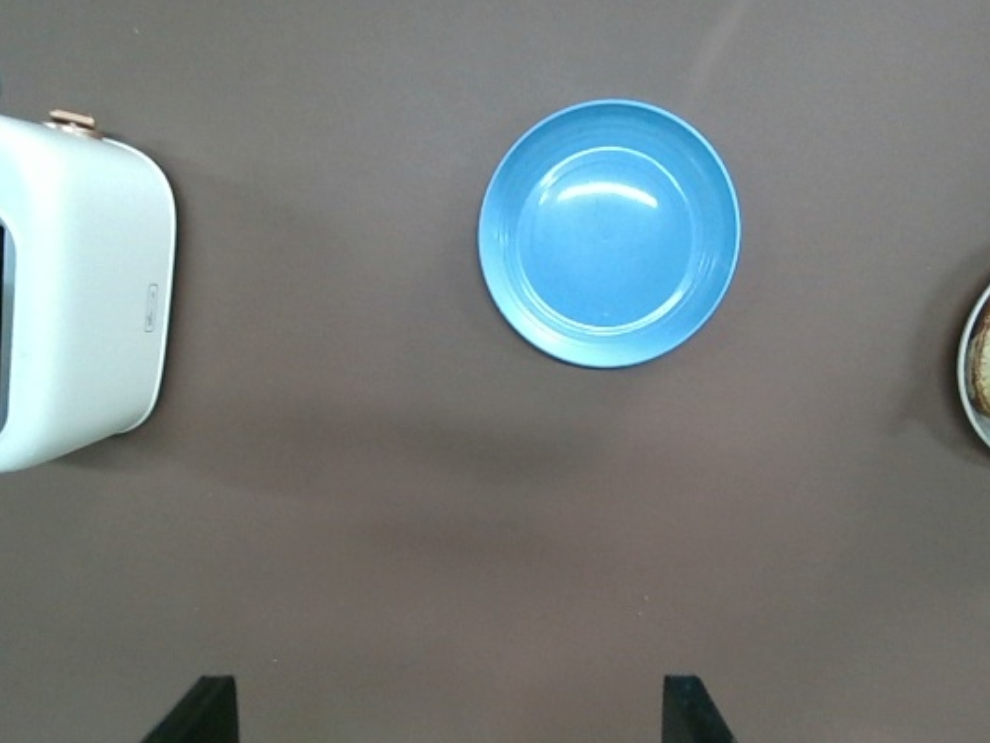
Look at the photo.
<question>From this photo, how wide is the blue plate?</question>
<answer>around 0.198 meters</answer>
